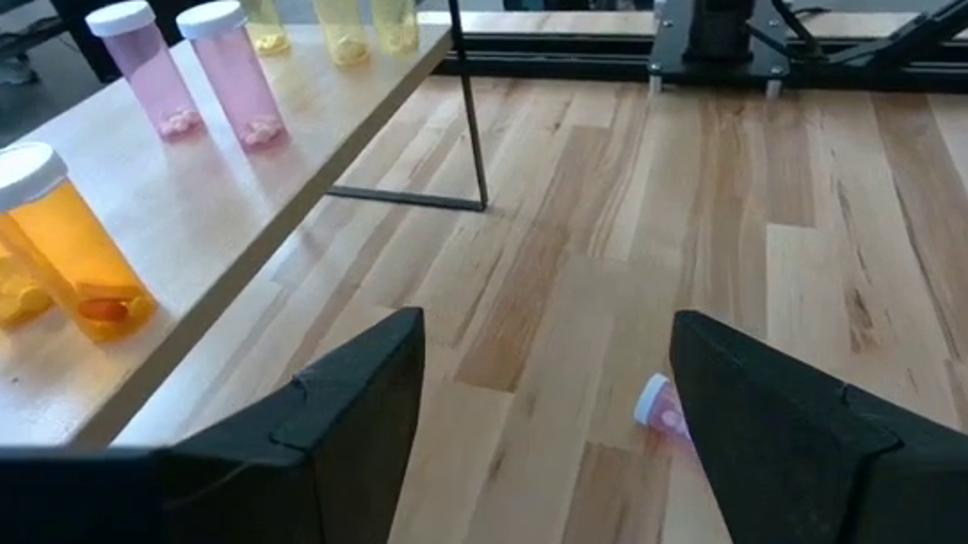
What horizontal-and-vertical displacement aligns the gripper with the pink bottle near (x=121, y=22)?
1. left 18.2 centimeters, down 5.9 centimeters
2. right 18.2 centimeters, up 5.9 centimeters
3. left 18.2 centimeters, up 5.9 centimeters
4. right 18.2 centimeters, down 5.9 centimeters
3
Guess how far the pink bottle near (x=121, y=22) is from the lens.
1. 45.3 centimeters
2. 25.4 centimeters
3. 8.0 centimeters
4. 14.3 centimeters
2
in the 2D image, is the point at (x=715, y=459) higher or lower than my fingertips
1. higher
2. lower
2
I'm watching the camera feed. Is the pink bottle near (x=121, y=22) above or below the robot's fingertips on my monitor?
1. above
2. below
1
